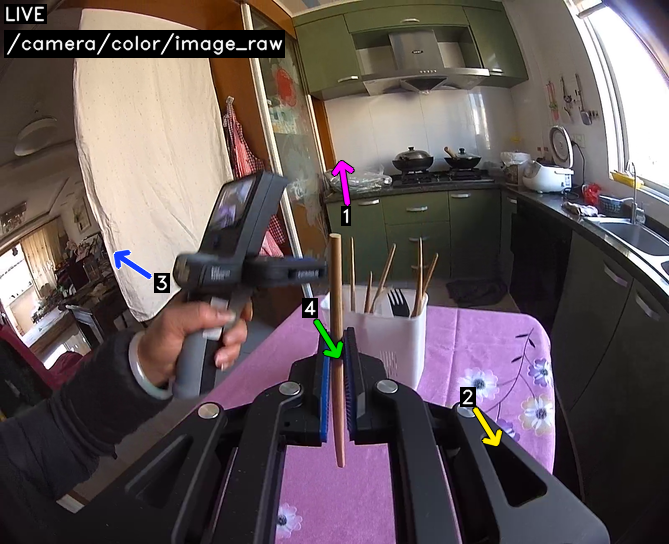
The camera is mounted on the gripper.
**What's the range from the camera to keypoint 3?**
Estimated at 67.5 centimeters.

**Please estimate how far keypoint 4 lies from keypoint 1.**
I'd say 229.7 centimeters.

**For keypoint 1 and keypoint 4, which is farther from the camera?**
Farther: keypoint 1

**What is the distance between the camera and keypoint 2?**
It's 4.9 centimeters away.

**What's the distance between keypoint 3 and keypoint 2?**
The distance is about 103.3 centimeters.

